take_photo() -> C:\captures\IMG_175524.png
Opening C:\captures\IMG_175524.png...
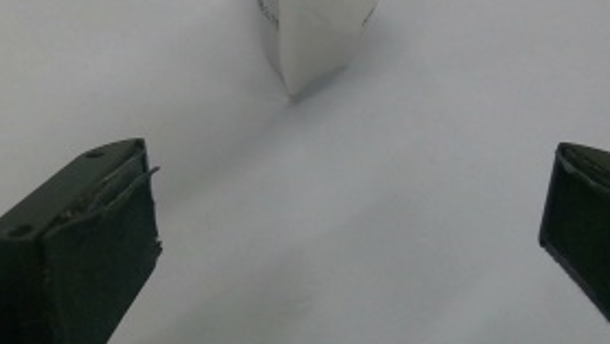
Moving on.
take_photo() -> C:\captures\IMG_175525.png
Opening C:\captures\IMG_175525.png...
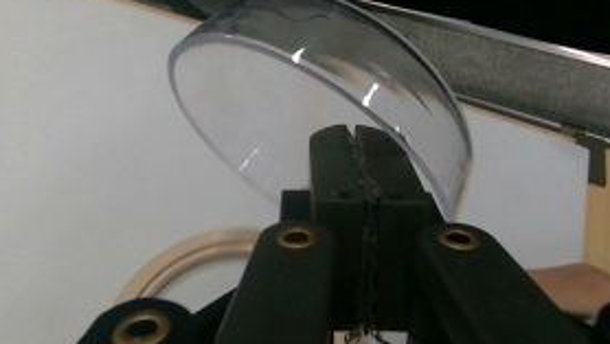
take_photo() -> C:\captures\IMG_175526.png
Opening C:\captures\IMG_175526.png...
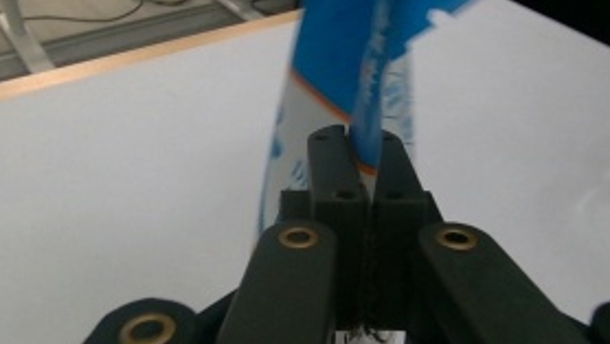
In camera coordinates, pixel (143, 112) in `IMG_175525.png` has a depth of 0.322 m.
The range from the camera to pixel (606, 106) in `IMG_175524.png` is 0.198 m.
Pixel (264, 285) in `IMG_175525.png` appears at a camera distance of 0.067 m.
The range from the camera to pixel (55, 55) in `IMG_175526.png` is 1.518 m.
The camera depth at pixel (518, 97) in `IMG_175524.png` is 0.195 m.
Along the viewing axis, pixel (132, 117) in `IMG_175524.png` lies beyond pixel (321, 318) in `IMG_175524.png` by 0.030 m.
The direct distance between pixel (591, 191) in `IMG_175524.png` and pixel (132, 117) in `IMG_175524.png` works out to 0.144 m.
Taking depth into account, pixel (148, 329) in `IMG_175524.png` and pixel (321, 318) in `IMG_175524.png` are 0.049 m apart.
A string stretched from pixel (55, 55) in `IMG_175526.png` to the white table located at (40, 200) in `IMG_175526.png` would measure 1.462 m.
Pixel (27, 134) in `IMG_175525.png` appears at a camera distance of 0.307 m.
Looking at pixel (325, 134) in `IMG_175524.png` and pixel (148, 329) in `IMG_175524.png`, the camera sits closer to pixel (148, 329) in `IMG_175524.png`.
